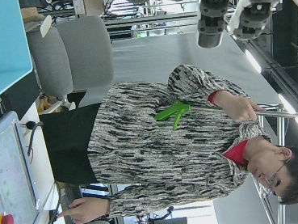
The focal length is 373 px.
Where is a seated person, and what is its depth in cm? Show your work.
Location: (182, 146)
Edge pixels: (179, 66), (193, 202)
Apparent span = sqrt((193 - 179)^2 + (202 - 66)^2) = 137 px
Physical span ≈ 56.1 cm
Distance = focal length * physical span / apparent span = 373 * 56.1 / 137 = 152.7 cm
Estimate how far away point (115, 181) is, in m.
1.477
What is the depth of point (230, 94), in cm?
142.4
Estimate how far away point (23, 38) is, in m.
0.738
